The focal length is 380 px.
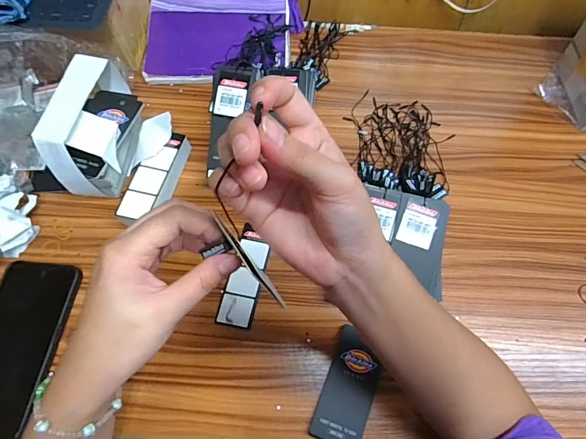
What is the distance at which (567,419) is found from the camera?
357 mm

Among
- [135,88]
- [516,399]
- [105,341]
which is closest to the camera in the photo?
[105,341]

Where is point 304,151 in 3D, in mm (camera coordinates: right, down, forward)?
(6, -34, 189)

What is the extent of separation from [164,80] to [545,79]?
552mm

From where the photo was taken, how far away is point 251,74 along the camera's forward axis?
44.9 centimetres

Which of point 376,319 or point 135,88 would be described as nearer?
point 376,319

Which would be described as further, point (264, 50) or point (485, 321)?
point (264, 50)

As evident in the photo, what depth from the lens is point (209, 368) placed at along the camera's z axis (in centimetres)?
40.0

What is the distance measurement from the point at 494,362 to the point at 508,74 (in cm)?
44.5

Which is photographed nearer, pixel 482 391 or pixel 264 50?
pixel 482 391

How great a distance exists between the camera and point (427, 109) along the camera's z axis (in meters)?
0.518

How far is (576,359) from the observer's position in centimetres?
38.0

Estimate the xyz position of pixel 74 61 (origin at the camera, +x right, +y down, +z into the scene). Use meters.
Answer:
(-0.235, -0.172, 0.437)

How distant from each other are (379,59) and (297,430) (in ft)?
1.662

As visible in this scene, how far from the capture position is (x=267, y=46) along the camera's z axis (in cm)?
55.9

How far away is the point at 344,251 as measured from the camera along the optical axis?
0.213 metres

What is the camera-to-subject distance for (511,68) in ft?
1.783

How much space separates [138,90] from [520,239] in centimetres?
54.2

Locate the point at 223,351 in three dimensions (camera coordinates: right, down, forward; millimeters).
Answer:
(-71, 138, 405)

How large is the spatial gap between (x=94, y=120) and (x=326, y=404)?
1.263 feet

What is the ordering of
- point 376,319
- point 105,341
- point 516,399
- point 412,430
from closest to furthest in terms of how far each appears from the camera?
1. point 105,341
2. point 376,319
3. point 516,399
4. point 412,430

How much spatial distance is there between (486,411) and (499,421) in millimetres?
16

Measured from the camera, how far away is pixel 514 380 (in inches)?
11.47
